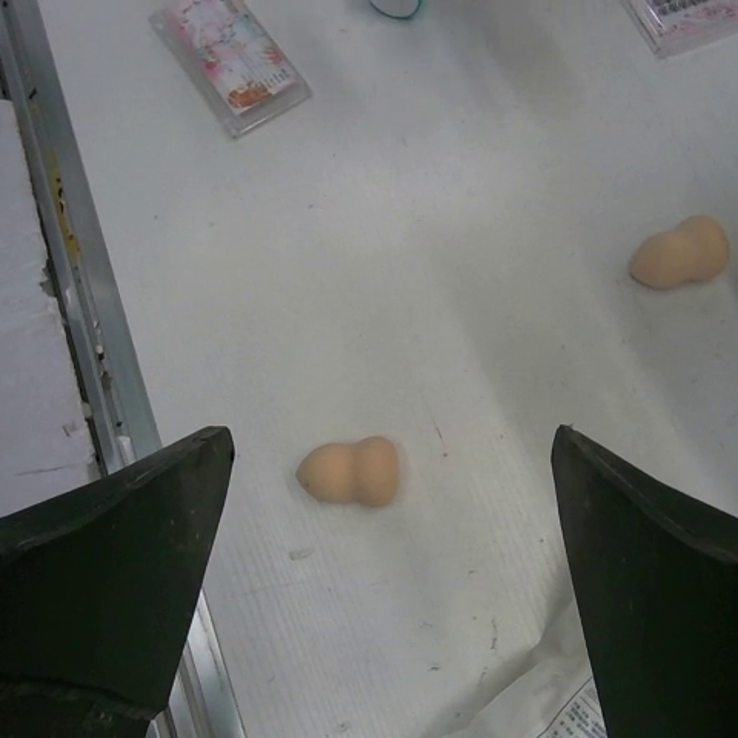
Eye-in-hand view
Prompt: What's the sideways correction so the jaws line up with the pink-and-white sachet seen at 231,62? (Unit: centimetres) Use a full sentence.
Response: The sideways correction needed to align the end effector with the pink-and-white sachet seen at 231,62 is 12.3 centimetres left.

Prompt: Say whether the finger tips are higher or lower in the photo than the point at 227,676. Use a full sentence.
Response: In the photo, the finger tips appear higher than the point at 227,676.

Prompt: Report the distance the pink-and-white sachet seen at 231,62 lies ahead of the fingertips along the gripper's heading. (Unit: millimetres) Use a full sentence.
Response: Looking down the gripper's axis, the fingertips are behind the pink-and-white sachet seen at 231,62 by 345 millimetres.

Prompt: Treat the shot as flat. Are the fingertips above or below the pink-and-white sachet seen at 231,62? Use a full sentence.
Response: In the shot, the fingertips are below the pink-and-white sachet seen at 231,62.

